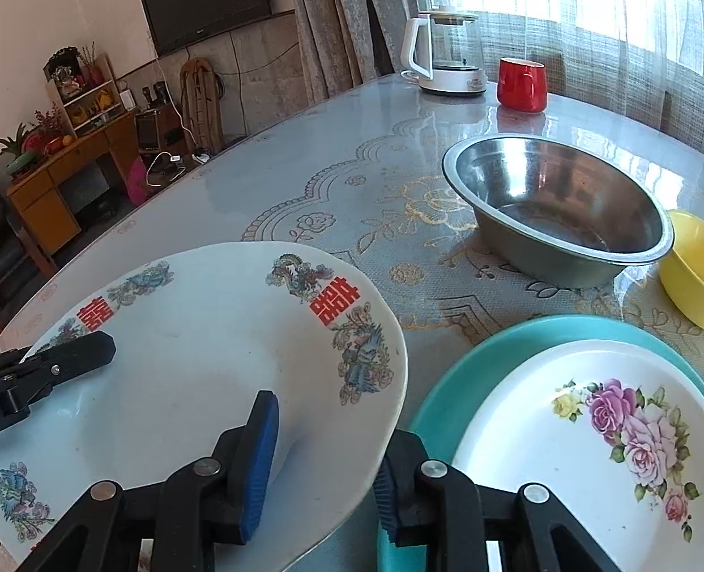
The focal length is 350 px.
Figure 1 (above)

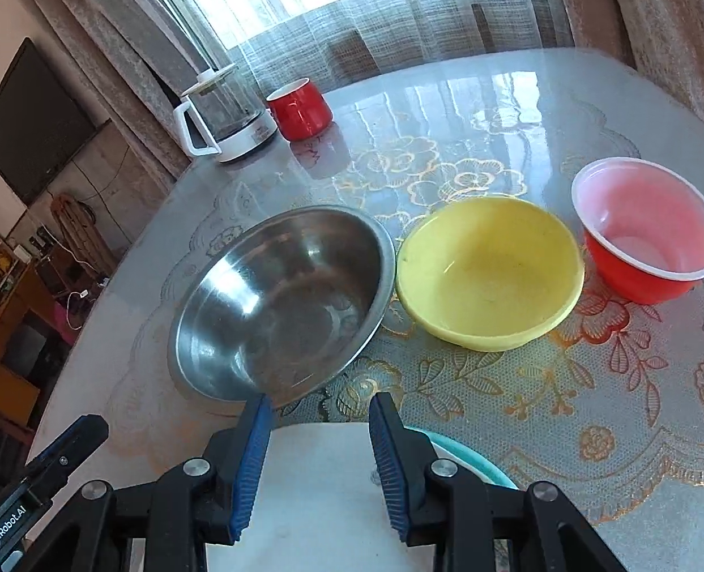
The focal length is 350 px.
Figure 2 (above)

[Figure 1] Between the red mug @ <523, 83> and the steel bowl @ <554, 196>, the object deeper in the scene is the red mug.
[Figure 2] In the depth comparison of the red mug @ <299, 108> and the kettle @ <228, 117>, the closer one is the red mug.
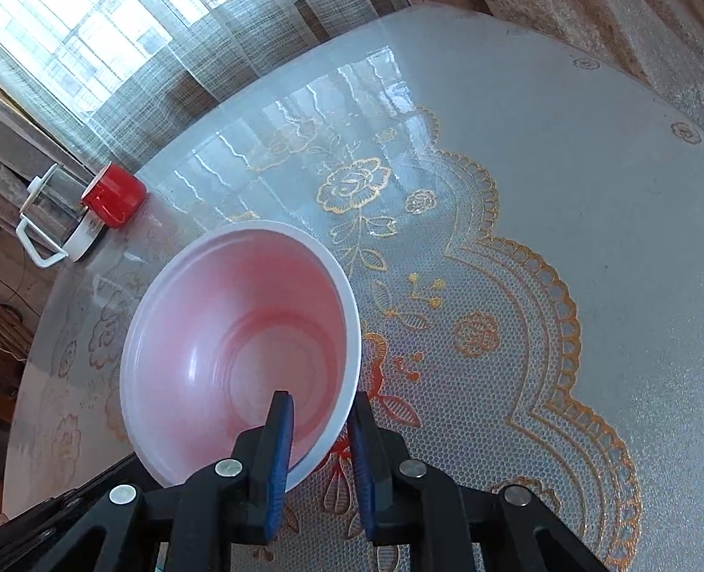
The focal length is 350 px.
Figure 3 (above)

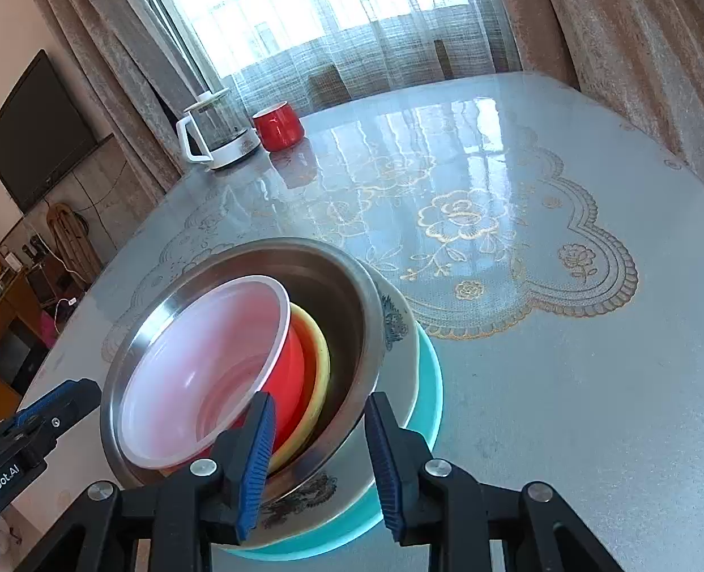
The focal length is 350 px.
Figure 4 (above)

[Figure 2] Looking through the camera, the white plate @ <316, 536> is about 146 millimeters away.
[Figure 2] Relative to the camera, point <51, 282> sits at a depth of 1702 millimeters.
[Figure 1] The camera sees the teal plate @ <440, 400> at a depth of 143 millimeters.
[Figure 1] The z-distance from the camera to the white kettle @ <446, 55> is 517 millimeters.
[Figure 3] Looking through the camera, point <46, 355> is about 395 millimeters away.
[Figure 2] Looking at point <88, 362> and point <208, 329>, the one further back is point <88, 362>.
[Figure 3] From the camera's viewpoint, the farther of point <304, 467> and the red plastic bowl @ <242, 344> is the red plastic bowl @ <242, 344>.
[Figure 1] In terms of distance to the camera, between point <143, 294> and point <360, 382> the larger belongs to point <143, 294>.
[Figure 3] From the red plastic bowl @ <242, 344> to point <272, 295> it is 35 millimeters.
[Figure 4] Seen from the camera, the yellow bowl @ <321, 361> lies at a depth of 152 millimeters.
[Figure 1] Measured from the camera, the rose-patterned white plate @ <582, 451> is 117 millimeters away.
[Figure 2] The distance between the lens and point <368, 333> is 175 millimeters.
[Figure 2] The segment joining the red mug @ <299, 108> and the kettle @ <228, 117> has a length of 166 millimeters.
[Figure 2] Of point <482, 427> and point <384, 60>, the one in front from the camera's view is point <482, 427>.
